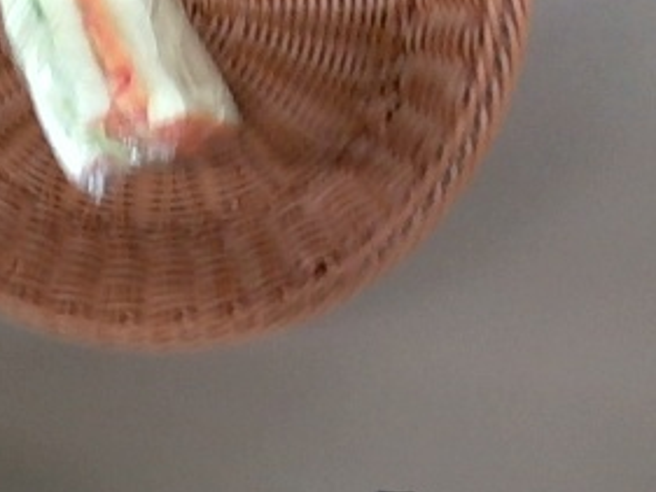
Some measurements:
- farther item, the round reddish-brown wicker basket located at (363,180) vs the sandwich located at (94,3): the round reddish-brown wicker basket
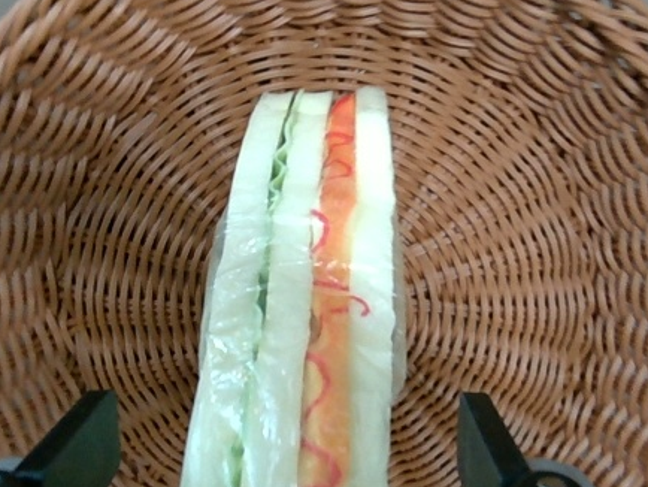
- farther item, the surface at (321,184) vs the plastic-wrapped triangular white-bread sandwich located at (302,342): the surface at (321,184)
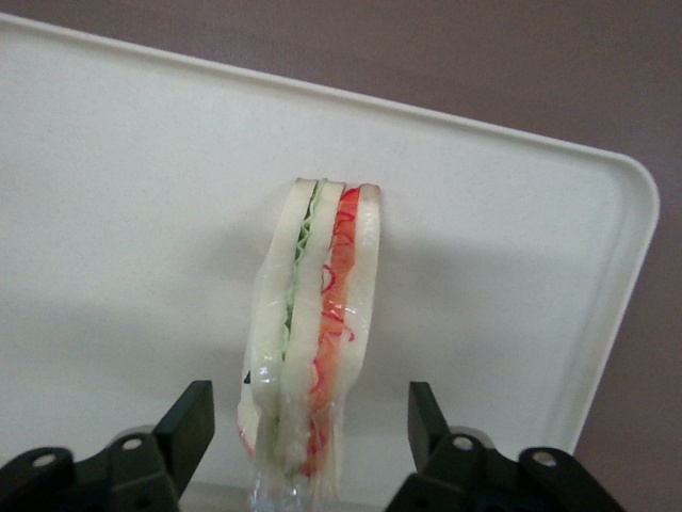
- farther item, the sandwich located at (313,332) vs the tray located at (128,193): the tray
